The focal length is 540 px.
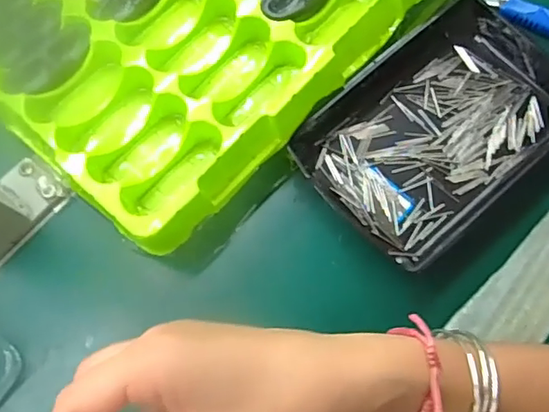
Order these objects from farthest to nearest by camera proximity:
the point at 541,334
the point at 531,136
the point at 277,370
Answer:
1. the point at 531,136
2. the point at 541,334
3. the point at 277,370

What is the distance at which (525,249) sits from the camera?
34.6cm

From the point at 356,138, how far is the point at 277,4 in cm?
10.5

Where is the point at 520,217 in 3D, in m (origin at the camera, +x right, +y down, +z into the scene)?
(0.163, 0.007, 0.355)

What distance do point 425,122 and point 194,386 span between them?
0.841 ft

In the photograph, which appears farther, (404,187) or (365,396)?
(404,187)

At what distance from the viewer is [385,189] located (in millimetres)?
365

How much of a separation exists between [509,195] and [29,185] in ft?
1.08

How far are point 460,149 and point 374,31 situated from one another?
0.10m

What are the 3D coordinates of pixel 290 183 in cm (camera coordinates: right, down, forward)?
(1.1, -1.6, 36.8)

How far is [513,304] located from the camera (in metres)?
0.34

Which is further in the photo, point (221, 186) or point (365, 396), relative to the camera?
point (221, 186)

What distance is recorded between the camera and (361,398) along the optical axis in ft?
0.68

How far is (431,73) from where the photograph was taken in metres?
0.39

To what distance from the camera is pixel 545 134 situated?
0.37 meters

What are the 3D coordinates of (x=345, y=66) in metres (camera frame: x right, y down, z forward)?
(0.047, -0.092, 0.353)

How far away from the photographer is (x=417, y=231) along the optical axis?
35.6 centimetres

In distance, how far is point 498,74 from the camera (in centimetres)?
38.6

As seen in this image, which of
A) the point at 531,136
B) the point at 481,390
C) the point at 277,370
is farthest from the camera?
the point at 531,136

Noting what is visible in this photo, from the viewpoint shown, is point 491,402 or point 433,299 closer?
point 491,402

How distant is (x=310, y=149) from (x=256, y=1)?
0.11 metres

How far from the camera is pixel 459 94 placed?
0.38 metres

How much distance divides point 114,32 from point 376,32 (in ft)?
0.58
